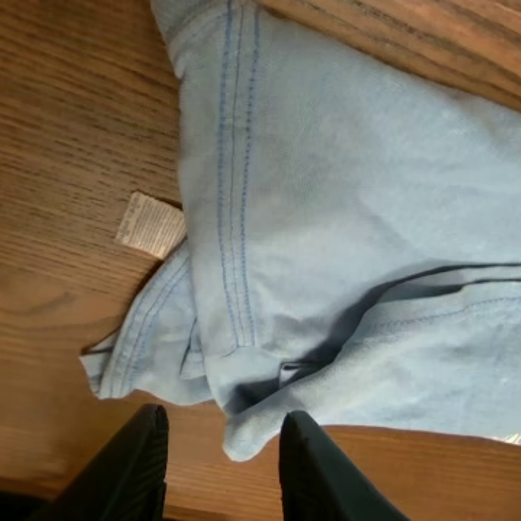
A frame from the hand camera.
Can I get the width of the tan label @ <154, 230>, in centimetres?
approximately 2.5 centimetres
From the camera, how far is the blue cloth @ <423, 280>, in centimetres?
approximately 19.7 centimetres
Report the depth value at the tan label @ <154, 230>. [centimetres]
approximately 19.6 centimetres
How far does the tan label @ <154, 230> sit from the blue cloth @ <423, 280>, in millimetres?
approximately 115 millimetres
